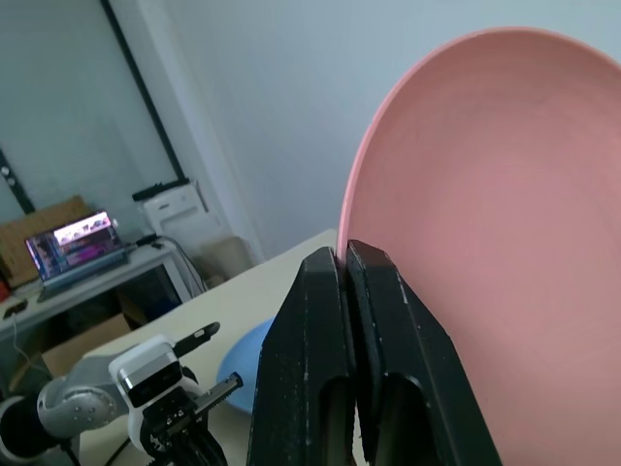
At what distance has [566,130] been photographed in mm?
144

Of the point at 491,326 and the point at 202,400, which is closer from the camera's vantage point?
the point at 491,326

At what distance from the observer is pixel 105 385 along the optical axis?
350 millimetres

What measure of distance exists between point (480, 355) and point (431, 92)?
0.08 meters

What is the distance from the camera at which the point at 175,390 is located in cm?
30.3

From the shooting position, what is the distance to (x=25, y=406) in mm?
363

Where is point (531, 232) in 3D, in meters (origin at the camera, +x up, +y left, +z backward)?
(0.000, -0.081, -0.136)

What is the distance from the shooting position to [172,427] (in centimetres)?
28.3

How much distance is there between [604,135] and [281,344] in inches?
5.94

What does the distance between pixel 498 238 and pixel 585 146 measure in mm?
54

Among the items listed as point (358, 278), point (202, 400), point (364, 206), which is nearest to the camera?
point (358, 278)

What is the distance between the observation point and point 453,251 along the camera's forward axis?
12.7cm

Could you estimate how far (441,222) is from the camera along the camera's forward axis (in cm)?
12.7

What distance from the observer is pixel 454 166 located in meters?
0.13

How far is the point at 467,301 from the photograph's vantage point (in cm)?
12.5

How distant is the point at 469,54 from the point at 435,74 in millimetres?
15

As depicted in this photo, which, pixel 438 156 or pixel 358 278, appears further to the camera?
pixel 438 156

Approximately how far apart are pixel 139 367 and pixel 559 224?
27.7 cm

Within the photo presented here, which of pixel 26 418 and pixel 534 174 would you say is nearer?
pixel 534 174

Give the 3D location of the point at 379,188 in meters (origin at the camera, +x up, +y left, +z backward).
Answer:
(0.013, -0.022, -0.112)

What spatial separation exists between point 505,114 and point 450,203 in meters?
0.04

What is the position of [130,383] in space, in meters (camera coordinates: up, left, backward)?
(-0.109, 0.127, -0.275)

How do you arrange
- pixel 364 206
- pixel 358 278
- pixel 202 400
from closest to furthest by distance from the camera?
pixel 358 278, pixel 364 206, pixel 202 400
